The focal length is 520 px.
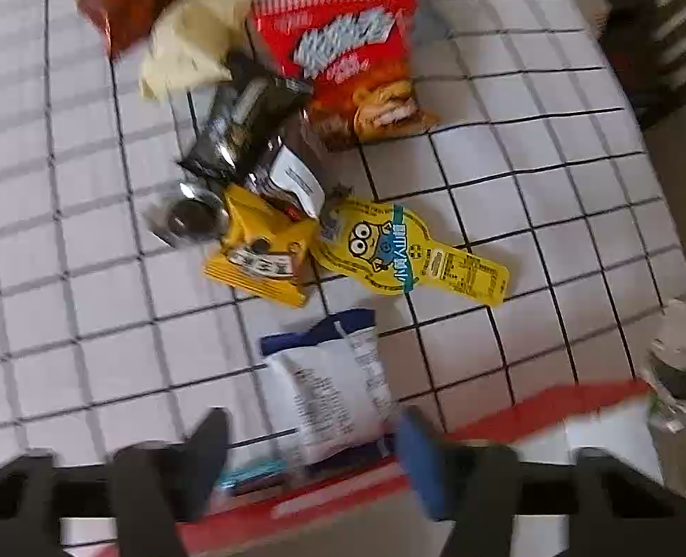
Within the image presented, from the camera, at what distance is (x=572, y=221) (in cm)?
33.1

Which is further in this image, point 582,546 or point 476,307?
point 476,307

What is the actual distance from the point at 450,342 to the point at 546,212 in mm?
112

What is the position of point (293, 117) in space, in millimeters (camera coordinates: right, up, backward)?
(-25, 86, -270)

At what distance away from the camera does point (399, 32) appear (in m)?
0.284

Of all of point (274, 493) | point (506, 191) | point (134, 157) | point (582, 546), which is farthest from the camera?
point (506, 191)

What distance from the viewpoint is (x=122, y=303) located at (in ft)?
0.904

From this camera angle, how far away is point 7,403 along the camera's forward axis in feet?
0.826

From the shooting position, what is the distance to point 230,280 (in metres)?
0.283

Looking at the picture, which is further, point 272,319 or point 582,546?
point 272,319

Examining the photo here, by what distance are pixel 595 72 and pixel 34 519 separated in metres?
0.442

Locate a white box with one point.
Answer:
[553,399]

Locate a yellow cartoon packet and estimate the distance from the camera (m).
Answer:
[406, 249], 0.298 m

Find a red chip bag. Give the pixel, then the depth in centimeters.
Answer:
(350, 52), 28.5 centimeters

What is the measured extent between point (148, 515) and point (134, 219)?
24.5 centimetres

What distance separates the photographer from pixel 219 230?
290 mm

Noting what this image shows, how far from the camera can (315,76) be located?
286 millimetres

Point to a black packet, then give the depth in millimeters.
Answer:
(244, 122), 272 millimeters

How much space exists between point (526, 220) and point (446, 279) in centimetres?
7.6

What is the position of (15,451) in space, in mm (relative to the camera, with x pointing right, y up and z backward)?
(-186, -98, -246)

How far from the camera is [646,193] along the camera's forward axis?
13.73 inches
